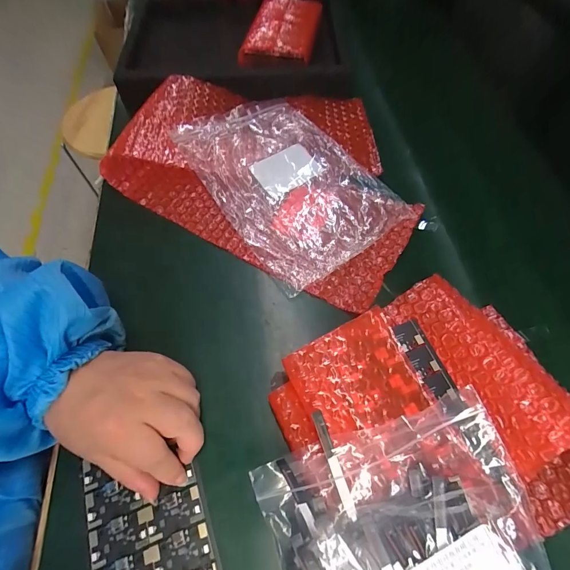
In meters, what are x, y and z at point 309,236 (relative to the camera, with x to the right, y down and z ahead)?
(0.025, -0.048, 0.321)

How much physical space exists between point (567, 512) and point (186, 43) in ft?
2.400

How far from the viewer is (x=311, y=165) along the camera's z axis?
362 millimetres

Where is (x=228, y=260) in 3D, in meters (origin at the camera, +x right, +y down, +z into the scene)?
(-0.056, -0.024, 0.318)

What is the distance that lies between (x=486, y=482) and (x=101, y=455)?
250mm

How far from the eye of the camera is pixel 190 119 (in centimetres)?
37.2

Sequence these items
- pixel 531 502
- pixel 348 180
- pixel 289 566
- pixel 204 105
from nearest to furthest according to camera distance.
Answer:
pixel 289 566 → pixel 531 502 → pixel 348 180 → pixel 204 105

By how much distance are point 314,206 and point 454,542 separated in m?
0.281

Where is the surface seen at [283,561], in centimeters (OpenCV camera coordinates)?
(-0.1, 16.6, 19.6)

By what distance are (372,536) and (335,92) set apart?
45.3cm

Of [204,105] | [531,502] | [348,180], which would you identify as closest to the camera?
[531,502]

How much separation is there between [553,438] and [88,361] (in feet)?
1.020

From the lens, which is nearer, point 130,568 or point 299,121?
point 130,568

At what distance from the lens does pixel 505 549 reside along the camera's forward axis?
19.3 cm

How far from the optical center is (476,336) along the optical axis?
0.806 ft

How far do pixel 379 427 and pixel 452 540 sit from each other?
0.071m

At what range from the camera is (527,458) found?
21.6 centimetres

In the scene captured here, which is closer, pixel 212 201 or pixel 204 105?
pixel 212 201

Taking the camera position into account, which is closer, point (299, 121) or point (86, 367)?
point (86, 367)

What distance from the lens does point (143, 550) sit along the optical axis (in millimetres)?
209

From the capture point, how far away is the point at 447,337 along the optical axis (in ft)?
0.835

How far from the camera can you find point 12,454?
20.6cm

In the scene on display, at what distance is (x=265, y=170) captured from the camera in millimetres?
358
